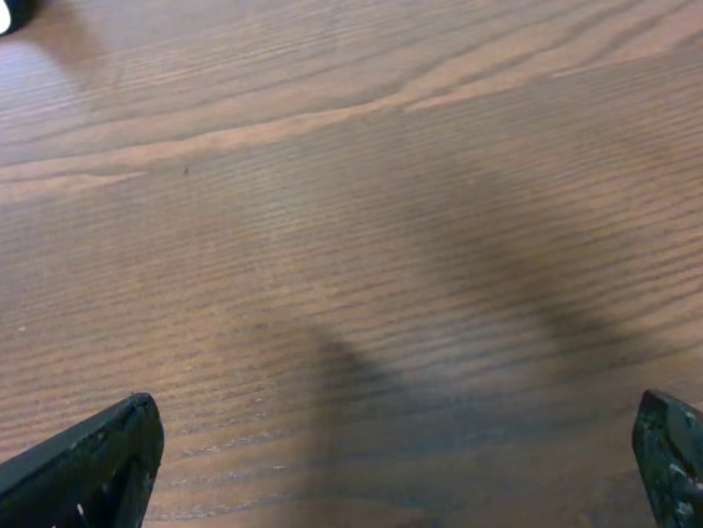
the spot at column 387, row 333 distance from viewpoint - 7 inches
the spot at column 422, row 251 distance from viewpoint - 8 inches
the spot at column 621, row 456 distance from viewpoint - 5 inches
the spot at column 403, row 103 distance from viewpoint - 10 inches
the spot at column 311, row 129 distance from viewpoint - 10 inches
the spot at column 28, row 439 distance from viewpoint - 7 inches
